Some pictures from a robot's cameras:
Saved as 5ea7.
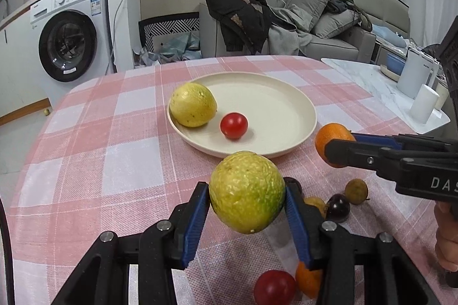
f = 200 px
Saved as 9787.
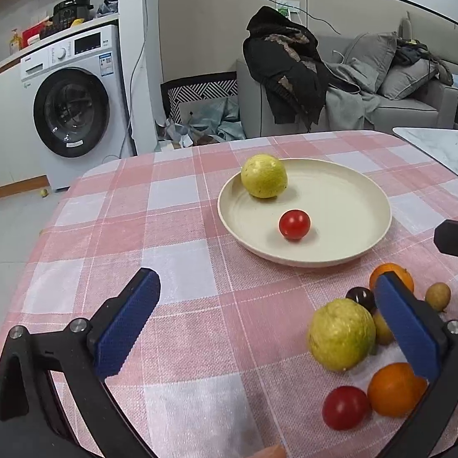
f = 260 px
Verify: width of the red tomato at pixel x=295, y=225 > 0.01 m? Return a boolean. true
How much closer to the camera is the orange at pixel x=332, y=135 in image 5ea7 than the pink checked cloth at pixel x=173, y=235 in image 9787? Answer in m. 0.119 m
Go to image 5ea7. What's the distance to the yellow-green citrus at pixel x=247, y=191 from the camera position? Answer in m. about 0.097 m
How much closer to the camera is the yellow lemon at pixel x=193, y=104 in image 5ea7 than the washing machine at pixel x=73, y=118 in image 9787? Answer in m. 0.916 m
